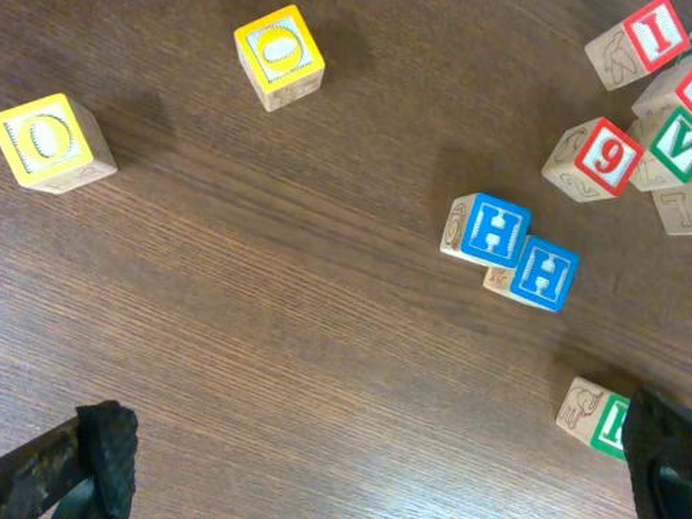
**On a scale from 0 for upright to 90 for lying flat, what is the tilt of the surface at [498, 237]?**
89 deg

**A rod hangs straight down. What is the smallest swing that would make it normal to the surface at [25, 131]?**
3 deg

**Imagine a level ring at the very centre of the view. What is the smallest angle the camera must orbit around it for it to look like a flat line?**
82 deg

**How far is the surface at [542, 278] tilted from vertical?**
89 deg

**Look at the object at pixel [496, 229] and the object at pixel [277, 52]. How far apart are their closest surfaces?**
90mm

